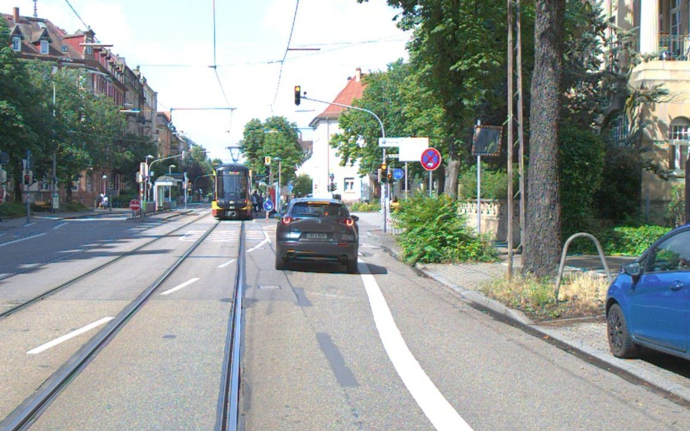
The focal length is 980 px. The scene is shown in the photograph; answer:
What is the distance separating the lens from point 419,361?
9600 mm

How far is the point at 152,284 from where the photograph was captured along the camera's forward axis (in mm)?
17177

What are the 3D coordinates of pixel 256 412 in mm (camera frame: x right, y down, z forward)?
(-653, 1384, 7192)

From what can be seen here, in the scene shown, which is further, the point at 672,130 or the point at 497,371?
the point at 672,130

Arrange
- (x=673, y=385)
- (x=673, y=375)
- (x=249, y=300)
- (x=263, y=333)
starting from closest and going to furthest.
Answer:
(x=673, y=385)
(x=673, y=375)
(x=263, y=333)
(x=249, y=300)

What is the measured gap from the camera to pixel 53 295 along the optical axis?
15.2 m

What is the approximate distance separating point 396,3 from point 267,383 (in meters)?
20.5

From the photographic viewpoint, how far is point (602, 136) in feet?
97.9

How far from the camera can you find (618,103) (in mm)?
34347

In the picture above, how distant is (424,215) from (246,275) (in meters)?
6.57

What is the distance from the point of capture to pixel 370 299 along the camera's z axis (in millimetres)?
15633

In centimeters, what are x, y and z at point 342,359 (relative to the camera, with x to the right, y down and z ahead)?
(-2, 134, 966)

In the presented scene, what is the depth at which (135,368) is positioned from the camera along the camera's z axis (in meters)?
8.71

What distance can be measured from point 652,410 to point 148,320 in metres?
6.49

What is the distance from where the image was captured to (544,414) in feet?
24.7

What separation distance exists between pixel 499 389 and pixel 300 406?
2.02 metres

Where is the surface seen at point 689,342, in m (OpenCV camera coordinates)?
(3.07, 1.08, 9.00)

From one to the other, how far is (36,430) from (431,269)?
17792mm

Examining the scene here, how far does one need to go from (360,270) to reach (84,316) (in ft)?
34.3

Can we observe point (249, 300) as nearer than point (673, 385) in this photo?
No

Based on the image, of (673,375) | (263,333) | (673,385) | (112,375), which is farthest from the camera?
(263,333)

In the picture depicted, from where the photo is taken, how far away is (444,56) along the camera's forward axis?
24821 mm

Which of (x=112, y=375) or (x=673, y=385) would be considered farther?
(x=673, y=385)
